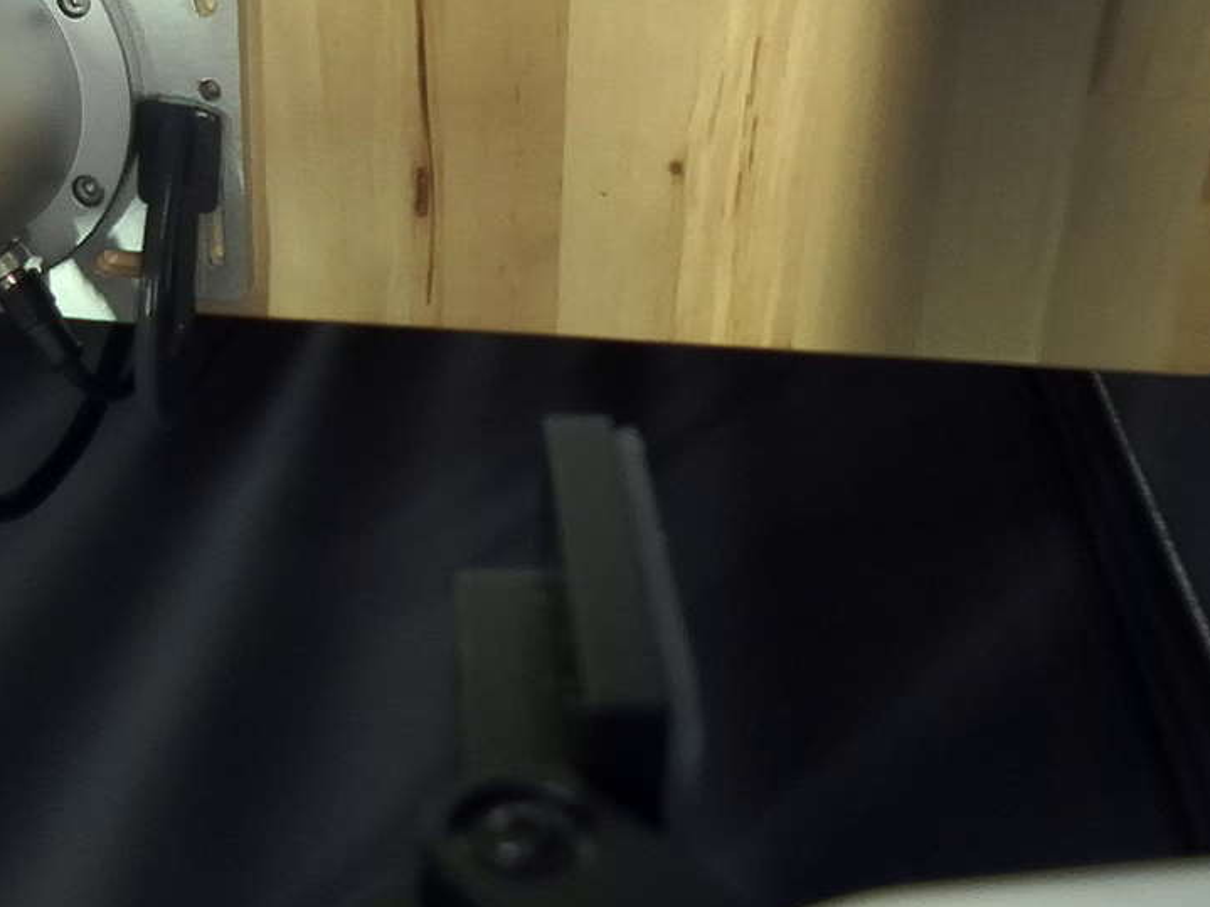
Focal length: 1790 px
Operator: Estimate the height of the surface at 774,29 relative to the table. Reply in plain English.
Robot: Its height is 0.0 centimeters.
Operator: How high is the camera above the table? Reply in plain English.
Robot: It's 50.1 centimeters up.
